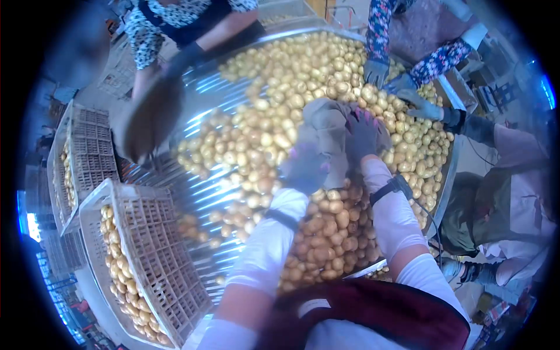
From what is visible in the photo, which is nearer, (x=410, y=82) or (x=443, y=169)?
(x=410, y=82)

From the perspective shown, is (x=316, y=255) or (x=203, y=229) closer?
(x=316, y=255)

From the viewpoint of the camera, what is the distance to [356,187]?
0.502m

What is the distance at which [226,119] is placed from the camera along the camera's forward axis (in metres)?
0.552

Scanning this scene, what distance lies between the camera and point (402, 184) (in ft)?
1.215

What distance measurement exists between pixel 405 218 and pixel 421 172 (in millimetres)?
304

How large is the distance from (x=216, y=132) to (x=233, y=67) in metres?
0.291

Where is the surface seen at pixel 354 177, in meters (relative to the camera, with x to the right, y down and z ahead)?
(0.185, -0.007, 0.493)

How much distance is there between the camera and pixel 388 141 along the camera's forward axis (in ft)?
1.635

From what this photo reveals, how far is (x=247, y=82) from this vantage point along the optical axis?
580mm

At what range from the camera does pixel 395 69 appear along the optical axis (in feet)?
1.920

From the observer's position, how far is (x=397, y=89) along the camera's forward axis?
1.622 feet

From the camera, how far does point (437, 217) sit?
0.482 meters

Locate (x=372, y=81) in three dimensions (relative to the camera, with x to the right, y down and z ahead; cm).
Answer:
(29.0, -34.5, 51.5)

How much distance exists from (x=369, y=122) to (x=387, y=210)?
0.859 ft

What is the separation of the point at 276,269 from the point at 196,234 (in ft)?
1.295

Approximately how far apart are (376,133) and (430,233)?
40.3 centimetres

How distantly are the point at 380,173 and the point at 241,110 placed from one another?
0.468m

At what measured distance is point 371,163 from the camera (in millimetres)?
392

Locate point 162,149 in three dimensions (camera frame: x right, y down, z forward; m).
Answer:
(-0.476, -0.110, 0.536)
